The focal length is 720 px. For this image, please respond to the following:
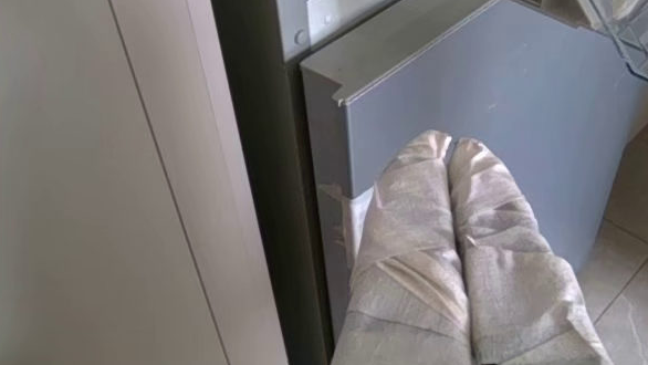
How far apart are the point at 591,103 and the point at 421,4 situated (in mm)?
403

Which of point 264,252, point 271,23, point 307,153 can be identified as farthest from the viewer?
point 264,252

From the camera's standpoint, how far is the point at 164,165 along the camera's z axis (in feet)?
1.73

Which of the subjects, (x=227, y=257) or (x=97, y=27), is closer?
(x=97, y=27)

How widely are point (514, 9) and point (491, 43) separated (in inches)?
1.47

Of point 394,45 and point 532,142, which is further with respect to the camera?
point 532,142

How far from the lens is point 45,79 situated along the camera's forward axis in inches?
16.74

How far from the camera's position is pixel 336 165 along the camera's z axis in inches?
22.10

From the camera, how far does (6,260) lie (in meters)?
0.47

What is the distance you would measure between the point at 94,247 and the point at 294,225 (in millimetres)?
198

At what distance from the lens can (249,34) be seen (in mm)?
532

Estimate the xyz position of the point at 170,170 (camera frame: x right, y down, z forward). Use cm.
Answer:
(-10.9, -0.9, 53.4)

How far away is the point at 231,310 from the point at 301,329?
136mm

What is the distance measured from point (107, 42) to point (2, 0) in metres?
0.07

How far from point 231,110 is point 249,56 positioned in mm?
42

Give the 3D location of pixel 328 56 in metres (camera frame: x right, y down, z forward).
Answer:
(0.004, -0.093, 0.537)

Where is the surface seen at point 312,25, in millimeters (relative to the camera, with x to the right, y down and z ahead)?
(-8, -116, 542)

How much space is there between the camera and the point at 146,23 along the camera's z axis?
45.6 centimetres

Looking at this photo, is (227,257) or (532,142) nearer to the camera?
(227,257)

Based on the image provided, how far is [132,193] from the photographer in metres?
0.52

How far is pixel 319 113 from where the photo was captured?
541mm

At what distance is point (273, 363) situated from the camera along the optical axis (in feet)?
2.62

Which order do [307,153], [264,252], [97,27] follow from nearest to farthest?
1. [97,27]
2. [307,153]
3. [264,252]
